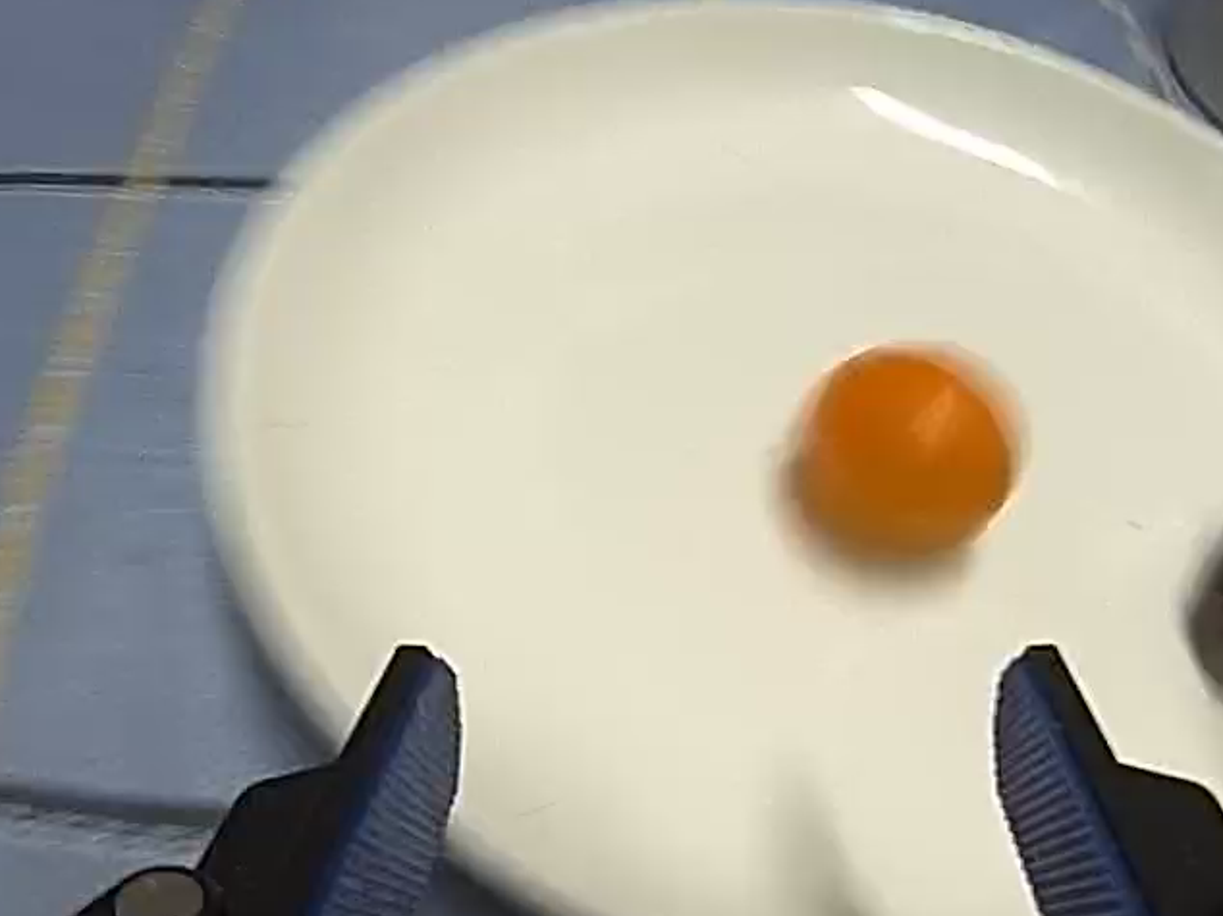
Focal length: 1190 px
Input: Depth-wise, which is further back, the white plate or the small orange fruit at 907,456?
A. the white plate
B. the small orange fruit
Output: A
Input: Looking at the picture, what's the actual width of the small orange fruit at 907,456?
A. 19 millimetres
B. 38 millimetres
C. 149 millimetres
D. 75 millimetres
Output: B
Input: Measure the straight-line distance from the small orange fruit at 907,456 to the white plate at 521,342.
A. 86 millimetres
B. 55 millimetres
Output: A
